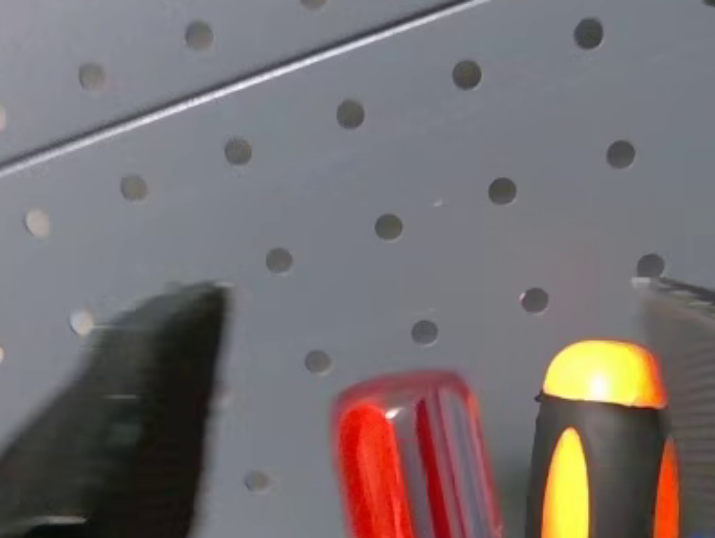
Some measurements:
The distance from the camera to point column 55, row 484 is 6.4 centimeters.
The distance from the camera to point column 55, row 66 is 17.9 centimeters.
The distance from the camera to point column 205, row 337 is 9.1 centimeters.
The distance from the camera to point column 22, row 297 is 20.0 centimeters.
The distance from the camera to the orange screwdriver at column 598, row 500 is 12.3 centimeters.
